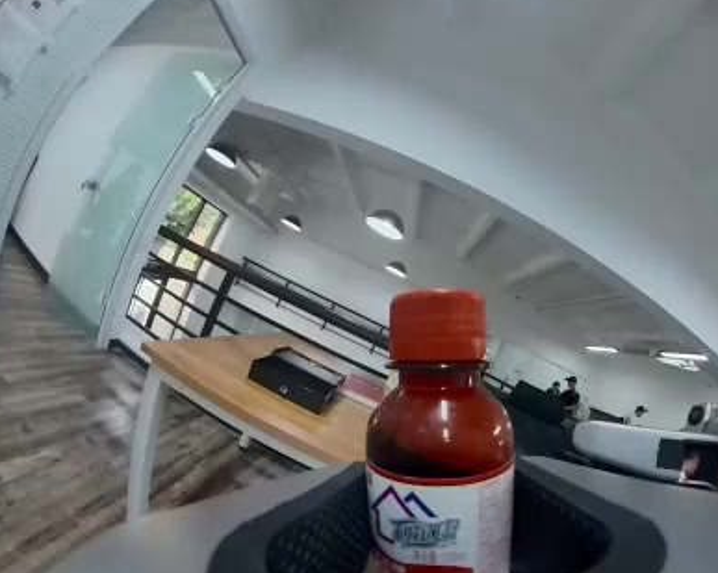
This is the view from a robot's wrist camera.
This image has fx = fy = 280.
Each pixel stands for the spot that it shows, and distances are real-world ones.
1. Q: distance between point 622,193 and point 488,69?
Roughly 1.58 m.
2. I want to know how far point 488,69 is from the camera.
Roughly 1.98 m.
3. Along the viewing direction, how far away is point 602,88?
Roughly 1.62 m.
4. Work out how far point 622,193 is from the camera's viewpoint.
Roughly 1.59 m.
5. Are the camera and point 540,269 less than 3 m apart?
Nope.
6. In this picture, how far from the camera is point 355,438?
Roughly 0.70 m.
7. Say whether point 485,82 sits closer to the lens than point 512,338 does.
Yep.
8. In the actual world, point 512,338 is how far from point 355,438?
Roughly 7.42 m.
